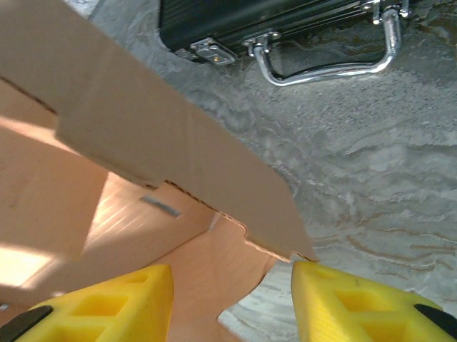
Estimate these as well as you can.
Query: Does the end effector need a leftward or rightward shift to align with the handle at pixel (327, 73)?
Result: Right
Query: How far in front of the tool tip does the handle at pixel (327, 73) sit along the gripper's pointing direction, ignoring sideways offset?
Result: Around 0.150 m
